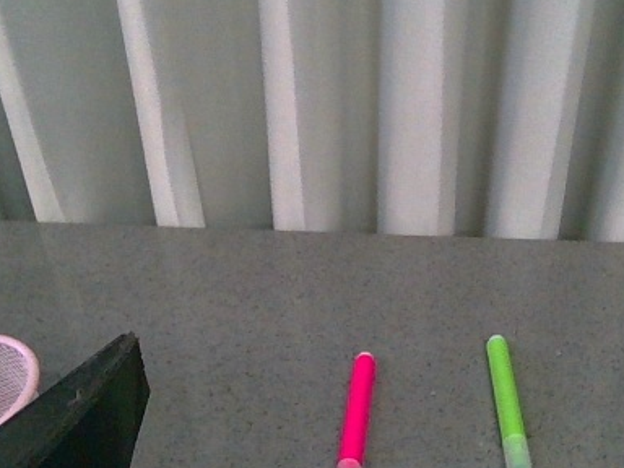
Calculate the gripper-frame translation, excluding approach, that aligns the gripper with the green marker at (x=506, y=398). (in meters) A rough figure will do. Right by 0.10 metres, down by 0.26 metres.
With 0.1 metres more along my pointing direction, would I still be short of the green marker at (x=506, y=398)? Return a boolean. True
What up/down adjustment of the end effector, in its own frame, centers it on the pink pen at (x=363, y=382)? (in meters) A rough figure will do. Down by 0.26 metres.
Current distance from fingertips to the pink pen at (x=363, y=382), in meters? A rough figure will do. 0.37 metres.
